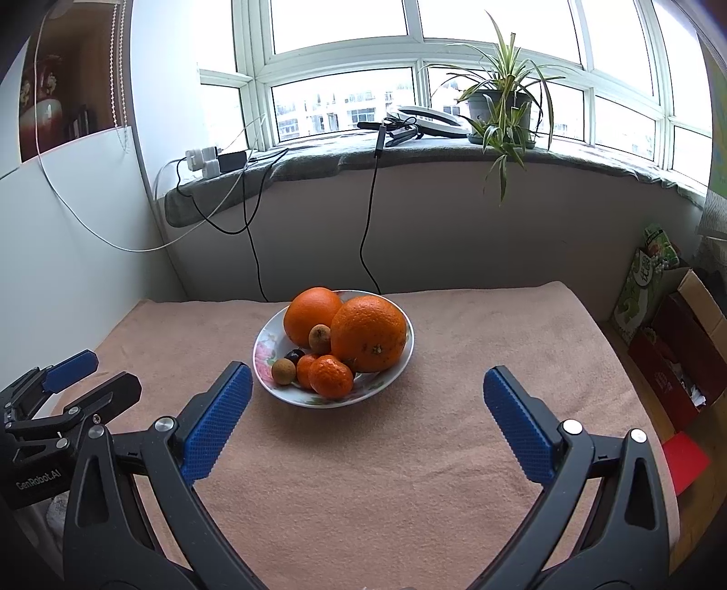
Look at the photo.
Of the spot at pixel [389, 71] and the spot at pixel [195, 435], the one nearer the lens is the spot at pixel [195, 435].
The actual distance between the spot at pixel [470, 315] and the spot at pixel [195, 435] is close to 0.345 m.
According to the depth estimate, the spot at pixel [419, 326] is 0.346 m from the camera.
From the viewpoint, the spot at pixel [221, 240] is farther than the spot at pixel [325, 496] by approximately 0.350 m.
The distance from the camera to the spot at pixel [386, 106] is 1.043 m.
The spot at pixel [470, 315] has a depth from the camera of 0.351 m.
